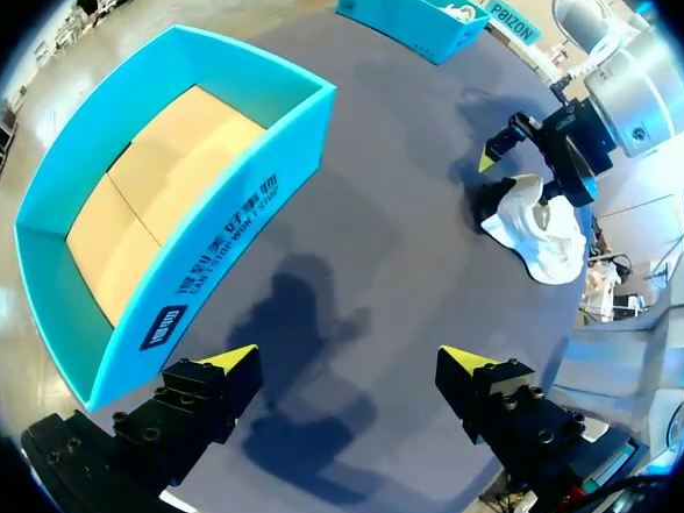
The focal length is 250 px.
| the box seen at (154, 204) depth (from camera) (centimetres) | 25.7 |
| camera depth of the point at (208, 157) (centimetres) | 28.1 |
| depth margin the point at (420, 128) over the point at (213, 168) (centimetres) | 7.4 |
